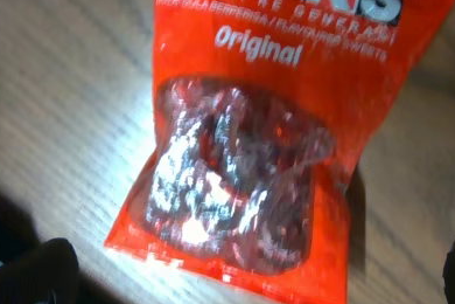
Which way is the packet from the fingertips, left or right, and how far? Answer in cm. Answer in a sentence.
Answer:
To be in line with the packet, the fingertips should slide 1.5 centimeters right.
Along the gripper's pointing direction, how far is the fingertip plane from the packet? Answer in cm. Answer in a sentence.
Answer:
The remaining forward travel before the fingers are even with the packet is 6.5 centimeters.
